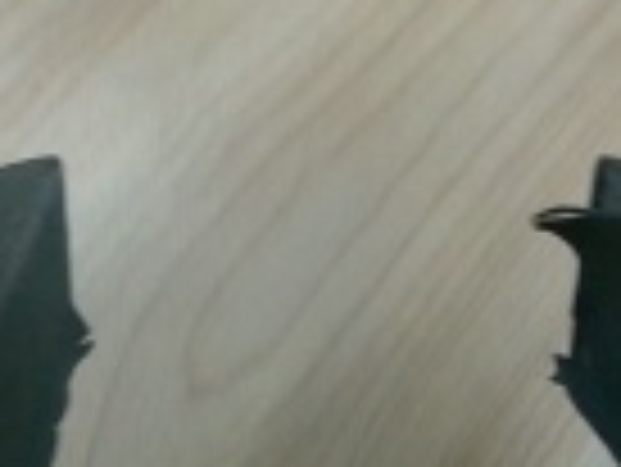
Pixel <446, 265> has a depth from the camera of 0.141 m.
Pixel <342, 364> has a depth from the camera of 0.137 m.
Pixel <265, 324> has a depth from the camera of 0.139 m.
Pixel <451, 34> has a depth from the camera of 0.153 m.
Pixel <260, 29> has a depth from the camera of 0.155 m.
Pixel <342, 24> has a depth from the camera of 0.155 m.
